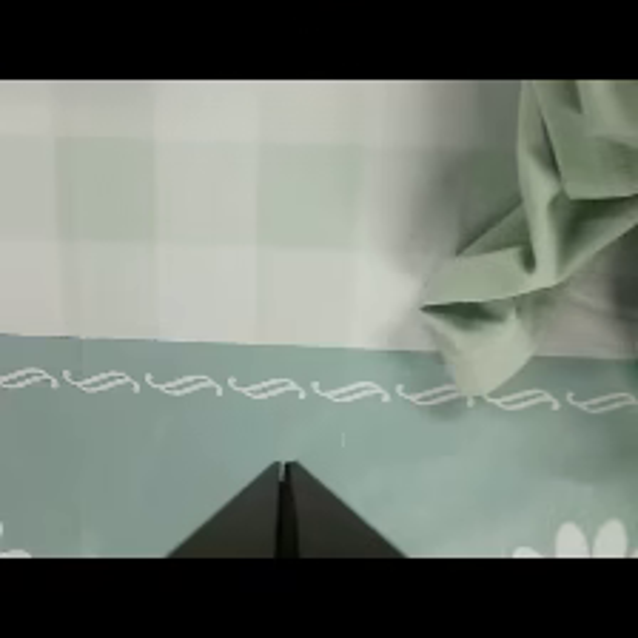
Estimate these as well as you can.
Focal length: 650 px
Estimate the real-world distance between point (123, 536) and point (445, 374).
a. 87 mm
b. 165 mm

b. 165 mm

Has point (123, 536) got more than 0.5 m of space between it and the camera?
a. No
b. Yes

a. No

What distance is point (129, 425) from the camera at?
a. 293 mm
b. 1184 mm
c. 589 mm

a. 293 mm

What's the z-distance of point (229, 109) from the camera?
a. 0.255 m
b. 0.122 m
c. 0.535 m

a. 0.255 m

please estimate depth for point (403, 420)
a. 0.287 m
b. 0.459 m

a. 0.287 m

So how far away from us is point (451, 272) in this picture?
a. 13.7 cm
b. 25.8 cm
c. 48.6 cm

b. 25.8 cm

